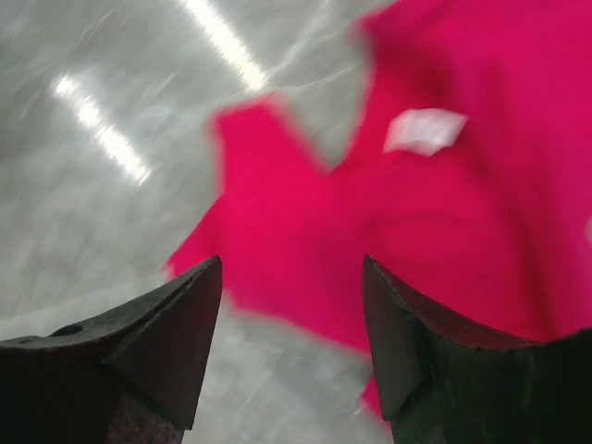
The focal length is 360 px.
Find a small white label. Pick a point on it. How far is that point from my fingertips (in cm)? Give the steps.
Where the fingertips would meet: pixel (290, 265), depth ≈ 14.9 cm
Small white label: pixel (425, 129), depth ≈ 23.9 cm
Ahead = object depth - fingertip depth = 23.9 - 14.9 = 9.0 cm
Right of the fingertips ≈ 8.6 cm
Down from the fingertips ≈ -7.8 cm
Total distance = √(ahead² + right² + down²) = √(9.0² + 8.6² + (-7.8)²) = 14.7 cm
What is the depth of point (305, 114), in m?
0.248
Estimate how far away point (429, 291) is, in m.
0.258
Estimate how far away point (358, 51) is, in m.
0.242
